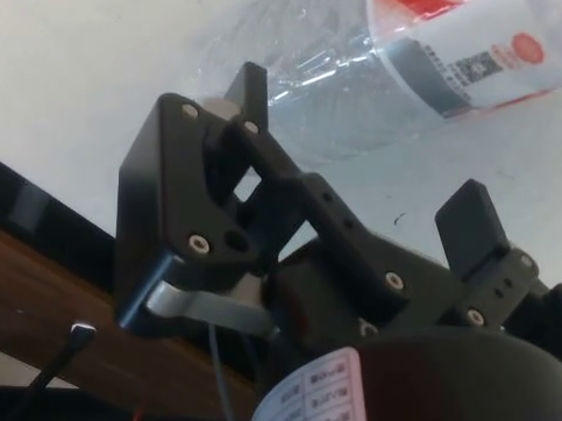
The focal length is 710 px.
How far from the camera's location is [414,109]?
9.81 inches

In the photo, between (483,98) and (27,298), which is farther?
(27,298)

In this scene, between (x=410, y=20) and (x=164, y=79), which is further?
(x=164, y=79)

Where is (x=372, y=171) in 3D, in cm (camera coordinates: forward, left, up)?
(39.6, -5.1, 2.2)

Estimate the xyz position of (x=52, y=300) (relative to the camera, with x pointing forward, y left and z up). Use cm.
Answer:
(82.1, 26.5, -10.5)

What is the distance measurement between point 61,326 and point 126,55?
2.064 ft

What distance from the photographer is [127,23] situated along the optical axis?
0.332m

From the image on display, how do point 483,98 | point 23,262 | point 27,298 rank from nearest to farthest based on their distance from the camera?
1. point 483,98
2. point 23,262
3. point 27,298

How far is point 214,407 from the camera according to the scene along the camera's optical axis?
111.0 cm

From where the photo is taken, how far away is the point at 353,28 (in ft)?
0.790

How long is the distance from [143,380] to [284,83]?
2.889 ft

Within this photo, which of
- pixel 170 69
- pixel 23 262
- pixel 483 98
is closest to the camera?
pixel 483 98

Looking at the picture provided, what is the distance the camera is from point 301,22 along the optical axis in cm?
26.1

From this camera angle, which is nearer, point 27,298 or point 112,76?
point 112,76

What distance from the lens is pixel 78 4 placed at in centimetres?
32.7

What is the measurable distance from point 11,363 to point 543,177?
115.5 centimetres

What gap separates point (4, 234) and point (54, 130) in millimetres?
310

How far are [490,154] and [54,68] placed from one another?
9.01 inches

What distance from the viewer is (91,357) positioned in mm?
1009

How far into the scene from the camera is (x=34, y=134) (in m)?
0.434

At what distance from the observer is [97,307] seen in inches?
31.83

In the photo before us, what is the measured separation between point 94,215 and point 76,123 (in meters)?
0.116

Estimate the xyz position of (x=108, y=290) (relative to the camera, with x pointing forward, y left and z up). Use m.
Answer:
(0.788, 0.193, -0.089)
